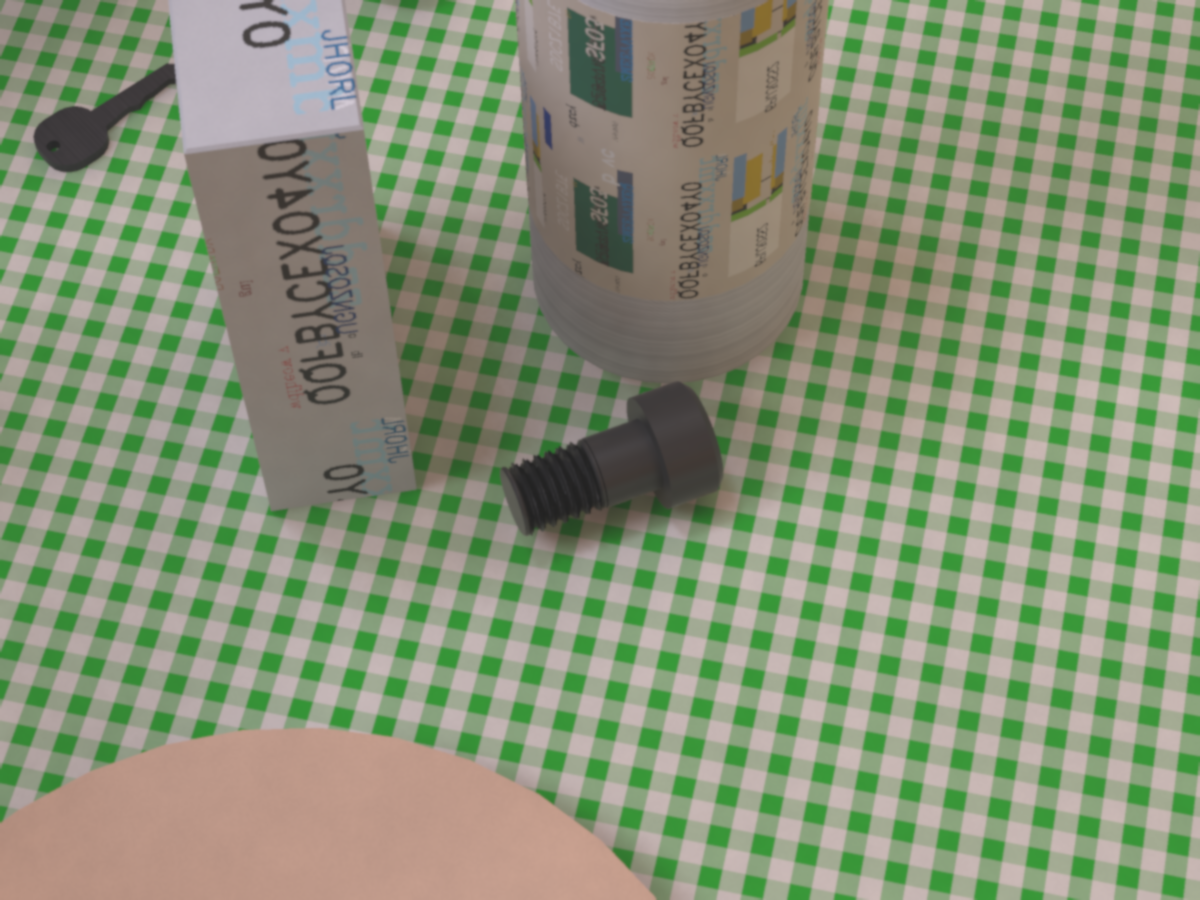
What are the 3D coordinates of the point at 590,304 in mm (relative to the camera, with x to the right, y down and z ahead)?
(-3, -39, 695)

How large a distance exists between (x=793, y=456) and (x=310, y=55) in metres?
0.193

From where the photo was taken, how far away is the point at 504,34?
78.1 cm

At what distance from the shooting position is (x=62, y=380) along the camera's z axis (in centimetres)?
72.0

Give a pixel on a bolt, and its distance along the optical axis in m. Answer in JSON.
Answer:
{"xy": [621, 463], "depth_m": 0.675}

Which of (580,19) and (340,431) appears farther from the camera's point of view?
(340,431)

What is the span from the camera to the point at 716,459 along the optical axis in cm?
67.6

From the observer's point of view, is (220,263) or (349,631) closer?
(220,263)

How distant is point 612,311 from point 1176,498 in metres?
0.158

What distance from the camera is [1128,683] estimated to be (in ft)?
2.190

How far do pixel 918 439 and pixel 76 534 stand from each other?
0.742ft

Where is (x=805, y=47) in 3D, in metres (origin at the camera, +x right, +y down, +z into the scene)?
(0.049, -0.095, 0.620)

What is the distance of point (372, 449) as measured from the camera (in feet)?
2.226

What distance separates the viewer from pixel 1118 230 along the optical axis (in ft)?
2.430

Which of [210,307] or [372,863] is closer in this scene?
[372,863]

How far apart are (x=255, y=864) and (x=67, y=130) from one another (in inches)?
9.46

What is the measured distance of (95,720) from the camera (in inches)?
26.23

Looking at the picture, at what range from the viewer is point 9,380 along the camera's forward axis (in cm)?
72.0
